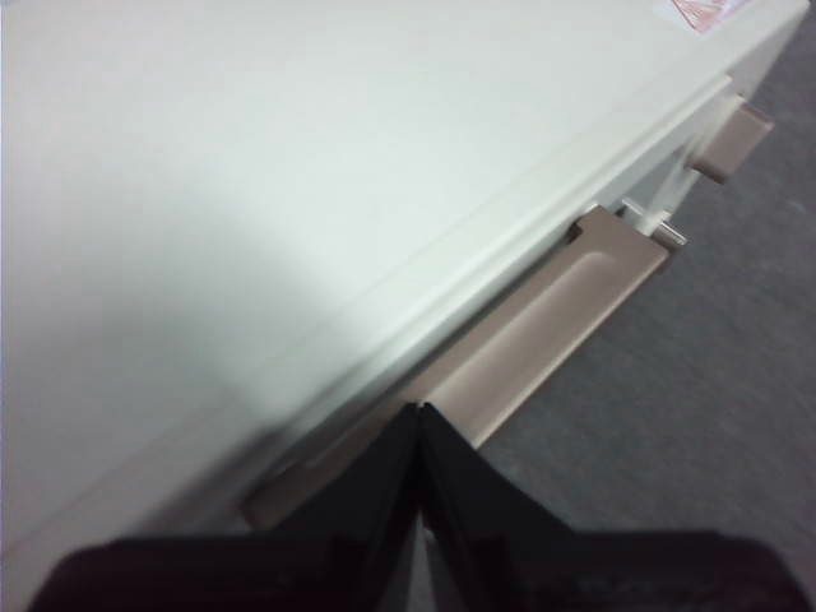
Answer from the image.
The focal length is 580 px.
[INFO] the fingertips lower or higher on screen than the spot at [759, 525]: Higher.
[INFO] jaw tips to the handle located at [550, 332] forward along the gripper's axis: 3.1 cm.
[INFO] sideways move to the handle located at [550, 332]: 3.3 cm to the right.
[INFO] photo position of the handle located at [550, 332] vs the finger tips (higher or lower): Higher.
